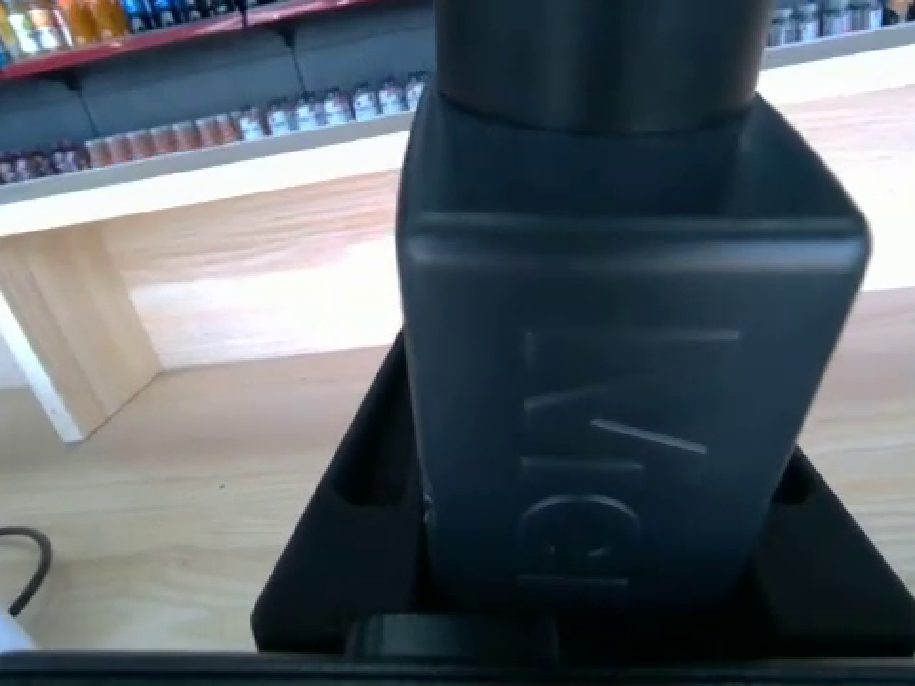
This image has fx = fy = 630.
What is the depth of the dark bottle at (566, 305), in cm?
5.2
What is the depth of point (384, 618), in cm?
6.4
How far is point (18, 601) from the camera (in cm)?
30.2
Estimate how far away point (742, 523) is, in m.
0.067
